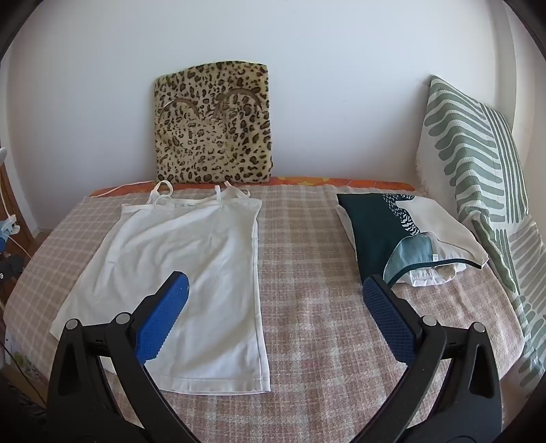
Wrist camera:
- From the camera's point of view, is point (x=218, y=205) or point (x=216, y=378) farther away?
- point (x=218, y=205)
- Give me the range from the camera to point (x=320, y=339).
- 9.1 in
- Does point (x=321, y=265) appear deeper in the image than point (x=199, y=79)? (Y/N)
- N
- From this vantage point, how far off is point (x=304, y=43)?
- 18.6 in
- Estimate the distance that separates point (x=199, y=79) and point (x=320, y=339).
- 26.0 in
